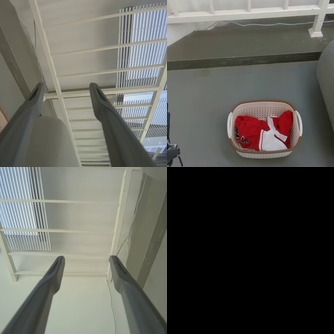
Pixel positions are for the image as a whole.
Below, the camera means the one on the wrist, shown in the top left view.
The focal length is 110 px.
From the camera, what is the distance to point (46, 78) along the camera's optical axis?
1.08 meters

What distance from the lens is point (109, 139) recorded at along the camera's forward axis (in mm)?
68

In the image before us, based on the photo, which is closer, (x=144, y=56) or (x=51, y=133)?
(x=51, y=133)

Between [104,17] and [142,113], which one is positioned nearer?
[104,17]

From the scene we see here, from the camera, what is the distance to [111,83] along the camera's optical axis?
1.22m

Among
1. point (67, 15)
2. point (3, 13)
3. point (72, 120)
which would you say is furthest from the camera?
point (72, 120)

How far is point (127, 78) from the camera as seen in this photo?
3.395ft

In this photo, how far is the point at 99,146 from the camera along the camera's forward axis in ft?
4.90

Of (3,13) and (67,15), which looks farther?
(67,15)

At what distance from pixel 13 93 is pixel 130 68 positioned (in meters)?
0.84

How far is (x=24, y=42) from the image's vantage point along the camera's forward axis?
752 millimetres

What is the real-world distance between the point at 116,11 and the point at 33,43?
68.0 centimetres

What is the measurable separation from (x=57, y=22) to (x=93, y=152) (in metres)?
1.64

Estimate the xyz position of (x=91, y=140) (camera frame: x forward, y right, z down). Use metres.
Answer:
(1.455, 0.099, 0.710)

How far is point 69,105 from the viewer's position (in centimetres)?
133.4

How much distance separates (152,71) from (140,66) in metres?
0.18

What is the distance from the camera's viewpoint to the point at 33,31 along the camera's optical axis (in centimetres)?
83.0

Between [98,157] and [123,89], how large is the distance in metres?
1.19

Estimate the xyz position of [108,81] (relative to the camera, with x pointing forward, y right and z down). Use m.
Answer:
(1.195, 0.243, -0.025)

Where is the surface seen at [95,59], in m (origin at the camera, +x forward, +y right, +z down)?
(1.085, 0.110, -0.219)

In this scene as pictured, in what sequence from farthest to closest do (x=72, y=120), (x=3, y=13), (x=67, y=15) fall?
(x=72, y=120) > (x=67, y=15) > (x=3, y=13)

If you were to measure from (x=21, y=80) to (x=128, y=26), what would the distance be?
808mm

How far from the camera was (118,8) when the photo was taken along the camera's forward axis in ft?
2.75
